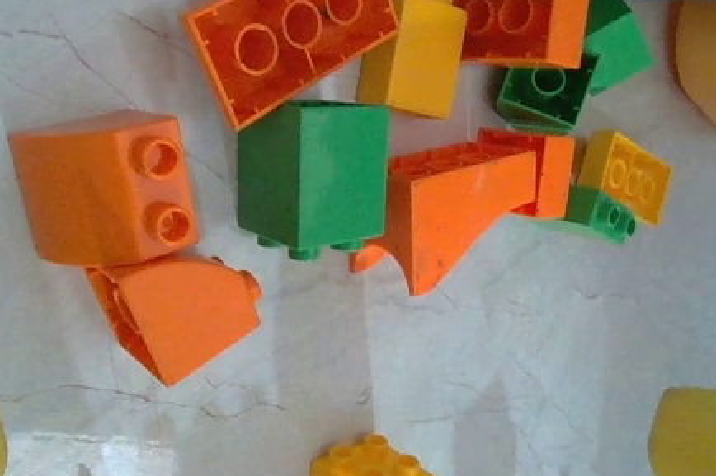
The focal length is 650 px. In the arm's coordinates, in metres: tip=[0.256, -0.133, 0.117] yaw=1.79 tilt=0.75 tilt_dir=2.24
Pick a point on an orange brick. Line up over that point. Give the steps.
Orange brick: pixel (104, 182)
Spot straight below the gripper: (124, 303)
Gap right in the image: about -0.001 m
Gap up in the image: about 0.027 m
Image right, in the arm's axes = (cos(yaw), sin(yaw)) = (cos(1.79), sin(1.79)) = (-0.217, 0.976)
Image up, in the arm's axes = (-sin(yaw), cos(yaw)) = (-0.976, -0.217)
Move = gap right * image right + gap up * image up = -0.001 * (-0.217, 0.976) + 0.027 * (-0.976, -0.217) = (-0.026, -0.007) m
New position = tip + move = (0.256, -0.133) + (-0.026, -0.007) = (0.230, -0.140) m
Length of the move = sqrt((-0.026)^2 + (-0.007)^2) = 0.027 m
Lined up before the move (within 0.02 m)? 0.027 >= 0.02, so no
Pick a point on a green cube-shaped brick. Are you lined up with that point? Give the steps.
Green cube-shaped brick: pixel (314, 160)
Spot straight below the gripper: (124, 303)
Gap right in the image: about 0.053 m
Gap up in the image: about 0.028 m
Image right, in the arm's axes = (cos(yaw), sin(yaw)) = (cos(1.79), sin(1.79)) = (-0.217, 0.976)
Image up, in the arm's axes = (-sin(yaw), cos(yaw)) = (-0.976, -0.217)
Move = gap right * image right + gap up * image up = 0.053 * (-0.217, 0.976) + 0.028 * (-0.976, -0.217) = (-0.039, 0.046) m
New position = tip + move = (0.256, -0.133) + (-0.039, 0.046) = (0.217, -0.087) m
Length of the move = sqrt((-0.039)^2 + 0.046^2) = 0.060 m
Lined up (within 0.02 m)? 0.060 >= 0.02, so no
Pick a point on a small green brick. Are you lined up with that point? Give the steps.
Small green brick: pixel (540, 99)
Spot straight below the gripper: (124, 303)
Gap right in the image: about 0.177 m
Gap up in the image: about 0.040 m
Image right, in the arm's axes = (cos(yaw), sin(yaw)) = (cos(1.79), sin(1.79)) = (-0.217, 0.976)
Image up, in the arm's axes = (-sin(yaw), cos(yaw)) = (-0.976, -0.217)
Move = gap right * image right + gap up * image up = 0.177 * (-0.217, 0.976) + 0.040 * (-0.976, -0.217) = (-0.077, 0.164) m
New position = tip + move = (0.256, -0.133) + (-0.077, 0.164) = (0.179, 0.031) m
Length of the move = sqrt((-0.077)^2 + 0.164^2) = 0.181 m
Lined up (within 0.02 m)? 0.181 >= 0.02, so no
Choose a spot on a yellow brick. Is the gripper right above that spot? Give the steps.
Yellow brick: pixel (408, 74)
Spot straight below the gripper: (124, 303)
Gap right in the image: about 0.104 m
Gap up in the image: about 0.051 m
Image right, in the arm's axes = (cos(yaw), sin(yaw)) = (cos(1.79), sin(1.79)) = (-0.217, 0.976)
Image up, in the arm's axes = (-sin(yaw), cos(yaw)) = (-0.976, -0.217)
Move = gap right * image right + gap up * image up = 0.104 * (-0.217, 0.976) + 0.051 * (-0.976, -0.217) = (-0.072, 0.090) m
New position = tip + move = (0.256, -0.133) + (-0.072, 0.090) = (0.184, -0.043) m
Length of the move = sqrt((-0.072)^2 + 0.090^2) = 0.115 m
Lined up (within 0.02 m)? 0.115 >= 0.02, so no
